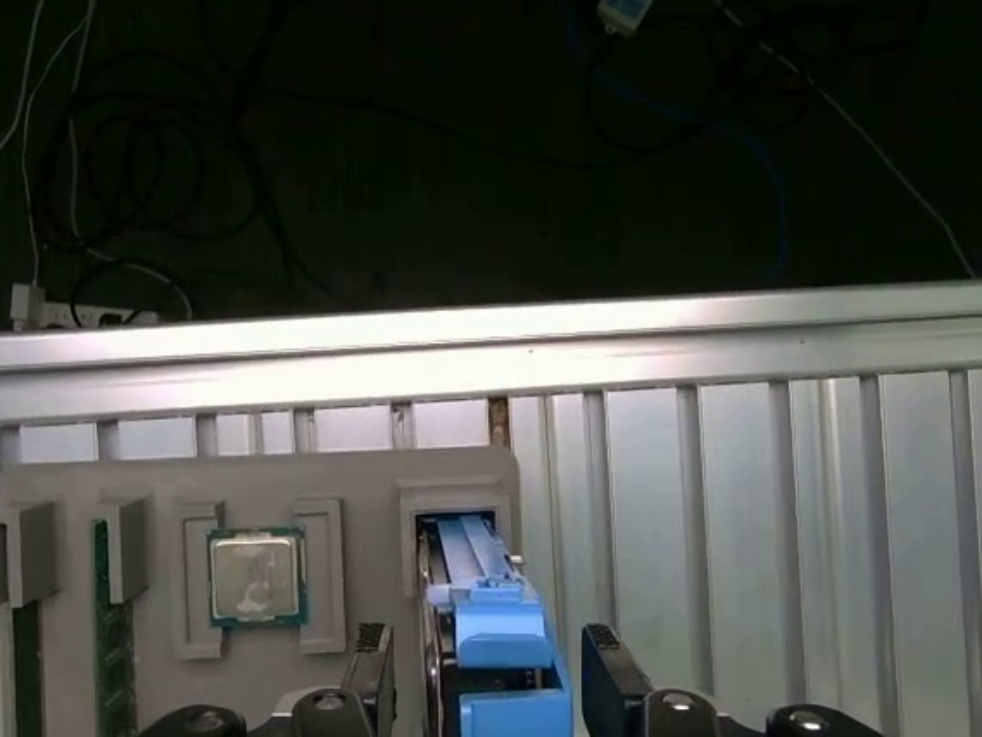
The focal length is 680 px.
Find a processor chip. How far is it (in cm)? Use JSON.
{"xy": [259, 577], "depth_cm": 25.6}
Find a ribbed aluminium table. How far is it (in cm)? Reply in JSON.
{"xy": [729, 482], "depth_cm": 28.6}
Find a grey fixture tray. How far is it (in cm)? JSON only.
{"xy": [249, 482], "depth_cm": 26.8}
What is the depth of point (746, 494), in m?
0.287
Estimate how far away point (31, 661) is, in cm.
25.8
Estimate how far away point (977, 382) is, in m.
0.291
